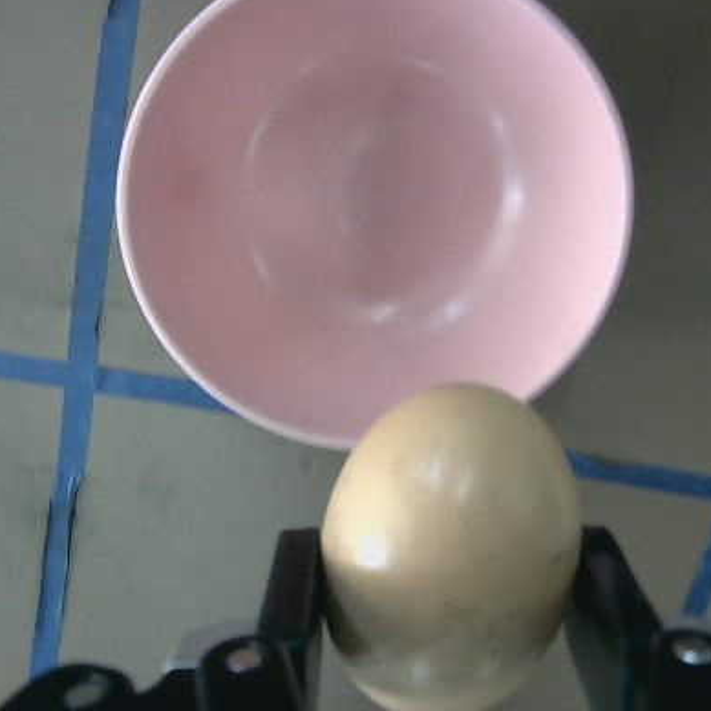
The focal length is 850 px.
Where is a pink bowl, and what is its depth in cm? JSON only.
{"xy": [373, 209], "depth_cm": 26.6}
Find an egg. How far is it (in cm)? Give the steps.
Location: (450, 527)
Opposite edges: (322, 547), (578, 547)
Apparent span = 578 − 322 = 256 px
Actual span ≈ 4.3 cm
Distance from the camera = focal length × actual span / apparent span = 850 × 4.3 / 256 = 14.3 cm
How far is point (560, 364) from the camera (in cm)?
23.2
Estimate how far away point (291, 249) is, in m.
0.266
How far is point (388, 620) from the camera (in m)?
0.132
